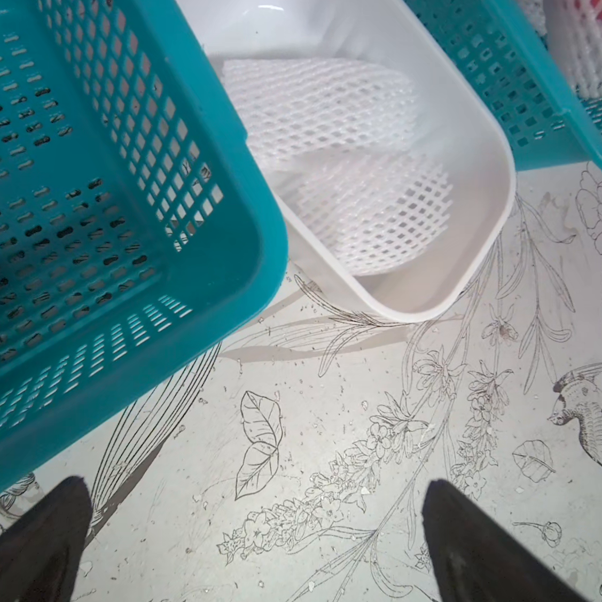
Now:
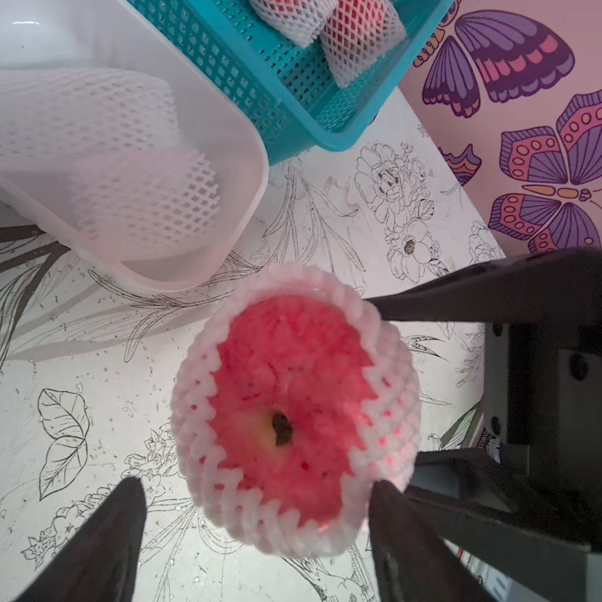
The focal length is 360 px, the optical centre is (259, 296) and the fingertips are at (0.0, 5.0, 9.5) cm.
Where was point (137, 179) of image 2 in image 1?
[373, 187]
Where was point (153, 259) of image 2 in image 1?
[368, 276]
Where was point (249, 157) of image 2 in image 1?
[491, 170]
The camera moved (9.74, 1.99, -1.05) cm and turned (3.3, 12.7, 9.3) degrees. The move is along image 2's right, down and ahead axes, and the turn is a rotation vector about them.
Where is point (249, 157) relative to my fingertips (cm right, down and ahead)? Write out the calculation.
Same point in image 1: (491, 170)
Lens distortion: small
Corrected for the turn = (491, 170) rotated by (-3.3, -12.7, -9.3) degrees = (370, 179)
Disparity in x = 370 − 249 = 121 px
Pixels from centre = 370 − 259 = 111 px
Depth = (focal length × move right − pixels from centre × move ahead) ÷ disparity = (360 × 9.74 − 111 × (-1.05)) ÷ 121 = (3506.4 − (-116.55)) ÷ 121 = 3622.95 ÷ 121 = 29.9 cm
Right of the camera ≈ -0.8 cm
Down from the camera ≈ -10.9 cm
Offset = (right, down, depth) − fingertips = (-0.8, -10.9, 29.9) − (0.0, 5.0, 9.5) = (-0.8, -15.9, 20.4) cm
Between the fingers? no
